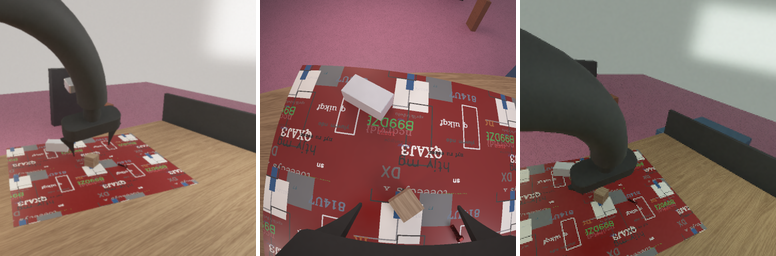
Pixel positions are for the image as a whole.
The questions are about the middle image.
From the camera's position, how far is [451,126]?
0.755ft

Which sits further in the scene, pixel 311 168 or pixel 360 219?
pixel 311 168

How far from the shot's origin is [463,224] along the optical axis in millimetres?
180

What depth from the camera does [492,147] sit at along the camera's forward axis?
0.722 ft

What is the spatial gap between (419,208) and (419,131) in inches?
4.23

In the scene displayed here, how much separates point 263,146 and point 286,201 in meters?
0.096

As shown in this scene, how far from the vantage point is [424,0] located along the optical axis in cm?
158.7

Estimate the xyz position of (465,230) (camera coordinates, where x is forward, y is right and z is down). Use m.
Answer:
(0.176, 0.106, 0.148)

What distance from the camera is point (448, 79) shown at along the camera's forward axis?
0.261 metres

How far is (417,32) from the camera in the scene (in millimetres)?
1305

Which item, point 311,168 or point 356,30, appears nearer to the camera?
point 311,168

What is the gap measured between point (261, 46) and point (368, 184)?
2.002 m

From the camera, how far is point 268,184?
0.622 feet

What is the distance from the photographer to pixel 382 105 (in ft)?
0.676

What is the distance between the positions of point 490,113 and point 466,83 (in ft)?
0.231

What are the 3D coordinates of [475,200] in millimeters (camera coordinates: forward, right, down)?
(192, 124, 107)
